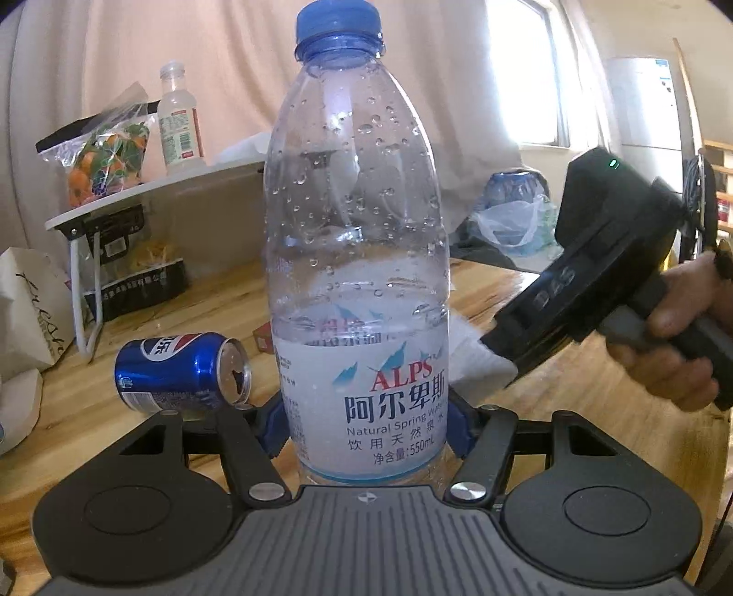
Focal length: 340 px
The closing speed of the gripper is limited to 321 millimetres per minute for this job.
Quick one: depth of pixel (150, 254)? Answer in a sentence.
The camera is 539 mm from pixel (150, 254).

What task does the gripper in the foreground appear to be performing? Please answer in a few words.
Grasping a plastic water bottle

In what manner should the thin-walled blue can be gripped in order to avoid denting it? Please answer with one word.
Gently

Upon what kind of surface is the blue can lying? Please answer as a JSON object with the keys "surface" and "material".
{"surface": "table", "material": "wood"}

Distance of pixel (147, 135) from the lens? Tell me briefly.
Looks like 383 mm.

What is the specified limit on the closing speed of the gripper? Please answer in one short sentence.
The closing speed is limited to 321 millimetres per minute.

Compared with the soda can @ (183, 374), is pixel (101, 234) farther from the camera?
yep

